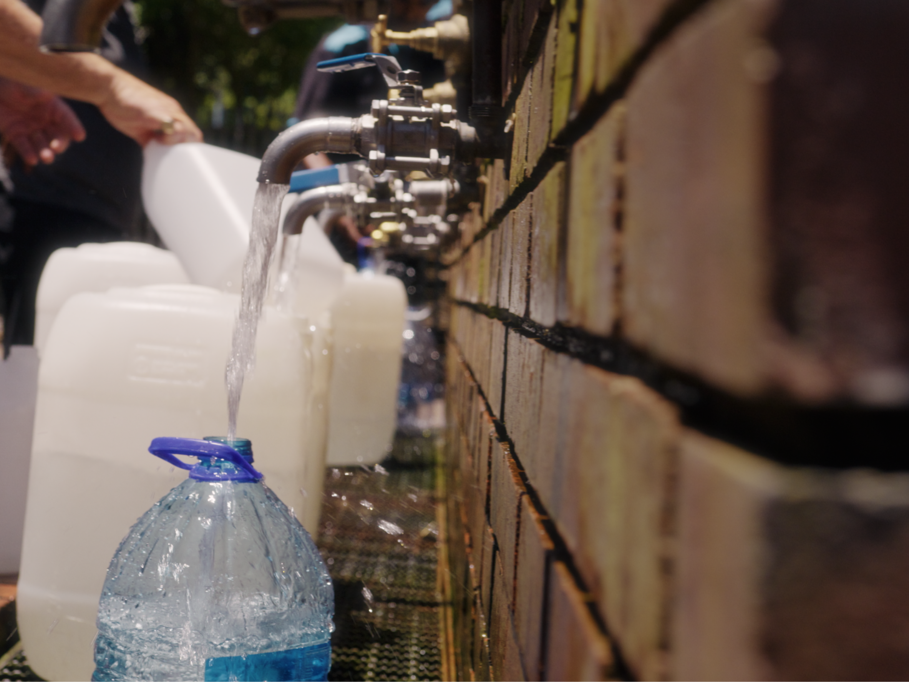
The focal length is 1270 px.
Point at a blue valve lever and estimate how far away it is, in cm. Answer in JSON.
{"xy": [365, 62], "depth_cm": 135.5}
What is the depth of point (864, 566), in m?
0.587
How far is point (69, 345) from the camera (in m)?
1.638
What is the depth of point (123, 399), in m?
1.626
